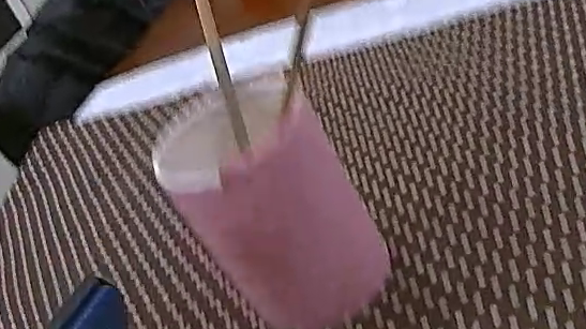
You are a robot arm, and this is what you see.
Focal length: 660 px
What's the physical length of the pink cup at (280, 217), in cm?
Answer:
13.4 cm
